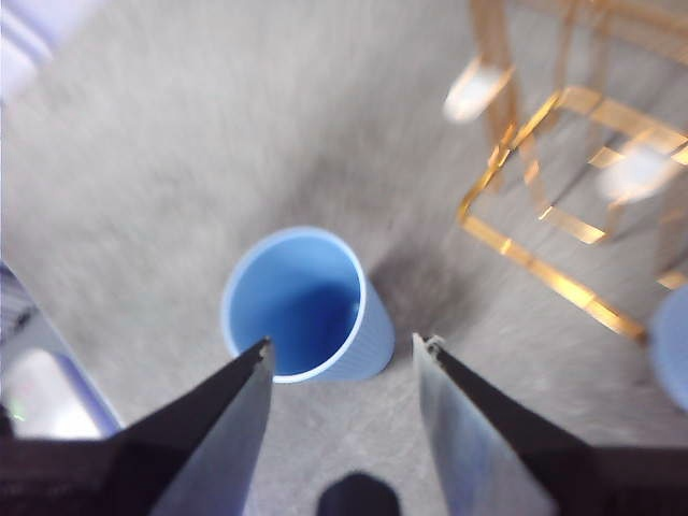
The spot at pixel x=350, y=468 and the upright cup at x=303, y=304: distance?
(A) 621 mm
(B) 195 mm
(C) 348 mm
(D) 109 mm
(D) 109 mm
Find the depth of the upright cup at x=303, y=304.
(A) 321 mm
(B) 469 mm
(A) 321 mm
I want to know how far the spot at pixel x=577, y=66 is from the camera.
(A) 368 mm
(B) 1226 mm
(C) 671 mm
(A) 368 mm
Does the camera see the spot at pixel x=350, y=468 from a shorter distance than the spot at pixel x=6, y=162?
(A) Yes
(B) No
(A) Yes
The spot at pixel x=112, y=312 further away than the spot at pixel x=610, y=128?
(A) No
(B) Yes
(B) Yes
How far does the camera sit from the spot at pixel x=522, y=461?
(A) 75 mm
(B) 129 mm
(A) 75 mm
